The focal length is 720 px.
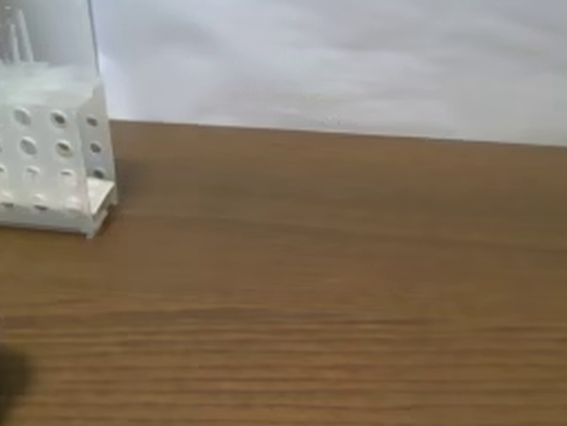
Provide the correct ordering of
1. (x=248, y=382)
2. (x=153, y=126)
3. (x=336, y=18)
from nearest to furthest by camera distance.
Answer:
1. (x=248, y=382)
2. (x=336, y=18)
3. (x=153, y=126)

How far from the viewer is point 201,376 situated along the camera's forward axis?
359mm

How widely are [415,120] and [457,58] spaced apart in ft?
0.203

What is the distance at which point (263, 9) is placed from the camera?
1.929 feet

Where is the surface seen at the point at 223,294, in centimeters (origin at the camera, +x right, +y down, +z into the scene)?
(-3.4, 4.8, 42.0)

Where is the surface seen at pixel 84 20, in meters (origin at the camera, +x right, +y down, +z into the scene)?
(-0.158, -0.153, 0.607)

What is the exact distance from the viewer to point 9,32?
0.614 m

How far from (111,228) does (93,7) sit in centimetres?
21.3

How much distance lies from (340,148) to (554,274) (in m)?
0.219

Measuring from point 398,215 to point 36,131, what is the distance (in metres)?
0.240

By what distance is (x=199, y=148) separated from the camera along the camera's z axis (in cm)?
59.3

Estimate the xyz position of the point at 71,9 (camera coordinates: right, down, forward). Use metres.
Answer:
(-0.168, -0.161, 0.604)

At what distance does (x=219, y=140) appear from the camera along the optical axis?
60.7 cm

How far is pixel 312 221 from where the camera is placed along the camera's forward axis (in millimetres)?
494

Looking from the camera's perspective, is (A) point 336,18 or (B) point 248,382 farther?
(A) point 336,18

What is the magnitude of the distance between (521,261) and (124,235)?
25.7 centimetres

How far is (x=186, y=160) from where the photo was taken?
0.577 m

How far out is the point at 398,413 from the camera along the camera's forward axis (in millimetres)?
335

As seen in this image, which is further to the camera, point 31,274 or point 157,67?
point 157,67

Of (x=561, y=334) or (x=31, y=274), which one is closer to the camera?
(x=561, y=334)

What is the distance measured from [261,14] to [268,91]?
63mm

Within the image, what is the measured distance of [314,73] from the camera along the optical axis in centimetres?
60.8

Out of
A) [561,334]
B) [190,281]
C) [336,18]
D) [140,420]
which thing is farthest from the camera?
[336,18]
